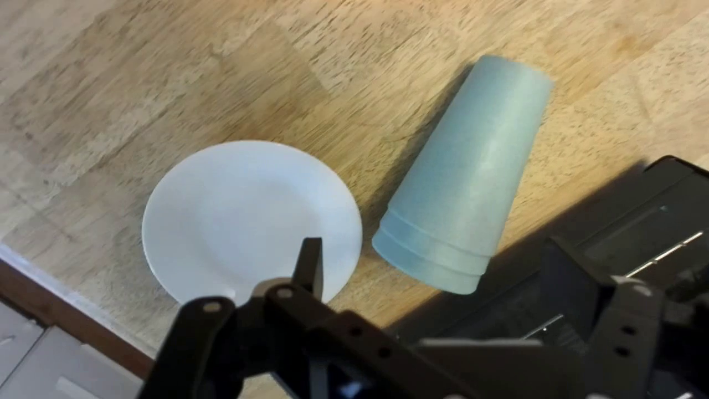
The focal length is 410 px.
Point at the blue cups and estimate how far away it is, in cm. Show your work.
Location: (465, 172)
Endpoints: (418, 280), (516, 62)
Apparent span = √((516 - 418)² + (280 - 62)²) = 239 px
Physical span ≈ 15.8 cm
Distance = focal length · physical span / apparent span = 410 · 15.8 / 239 = 27.1 cm
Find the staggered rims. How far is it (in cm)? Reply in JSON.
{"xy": [430, 255], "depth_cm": 27.5}
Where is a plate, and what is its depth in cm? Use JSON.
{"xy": [252, 215], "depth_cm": 32.9}
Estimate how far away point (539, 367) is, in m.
0.09
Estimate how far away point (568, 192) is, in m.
0.37
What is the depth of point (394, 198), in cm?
30.1
